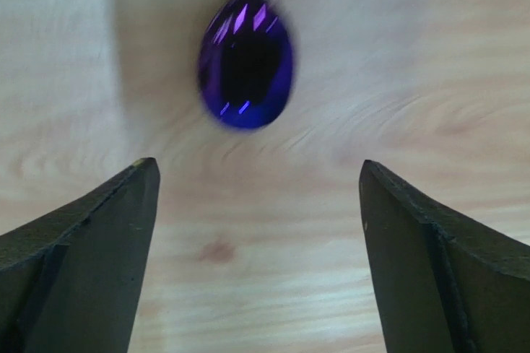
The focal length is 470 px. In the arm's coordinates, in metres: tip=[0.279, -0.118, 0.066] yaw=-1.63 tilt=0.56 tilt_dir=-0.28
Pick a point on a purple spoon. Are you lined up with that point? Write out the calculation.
Purple spoon: pixel (246, 48)
Spot straight below the gripper: (244, 121)
Error right in the image ≈ 0.000 m
Error up in the image ≈ 0.030 m
Image right, in the arm's axes = (cos(yaw), sin(yaw)) = (cos(-1.63), sin(-1.63)) = (-0.059, -0.998)
Image up, in the arm's axes = (-sin(yaw), cos(yaw)) = (0.998, -0.059)
Move = error right × image right + error up × image up = 0.000 × (-0.059, -0.998) + 0.030 × (0.998, -0.059) = (0.030, -0.002) m
Goal = tip + move = (0.279, -0.118) + (0.030, -0.002) = (0.309, -0.120) m
Length of the move = √(0.030² + (-0.002)²) = 0.030 m
Lined up (within 0.02 m)? 0.030 ≥ 0.02, so no
